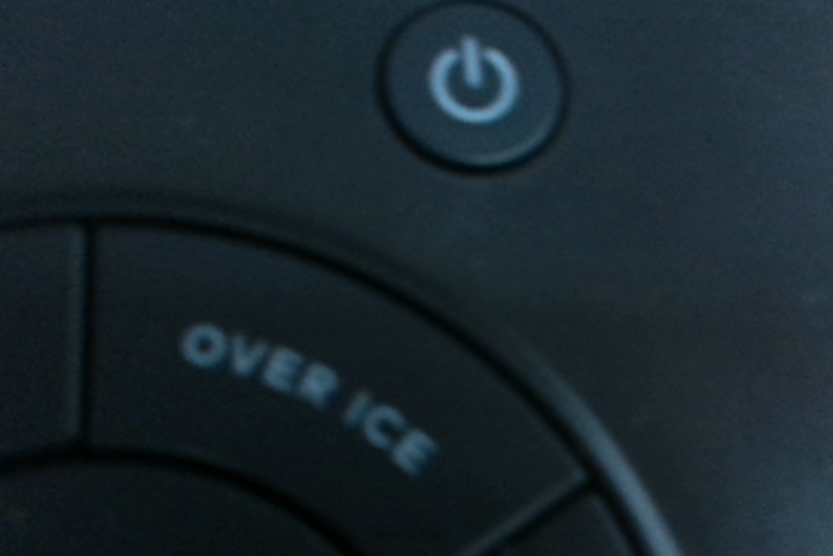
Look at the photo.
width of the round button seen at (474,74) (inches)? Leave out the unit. 0.5
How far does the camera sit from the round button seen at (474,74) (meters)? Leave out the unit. 0.062
